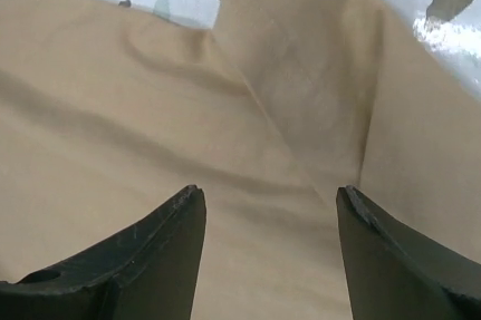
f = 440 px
Operator: Tell me the sideways offset of the tan t-shirt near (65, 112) relative to the end effector. Use centimeters. Return JSON. Use signs: + is left.
Robot: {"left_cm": 11.4}
Operator: How far forward is the tan t-shirt, measured from the fingertips along where the gripper points in centimeters? Return JSON.
Robot: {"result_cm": 8.6}
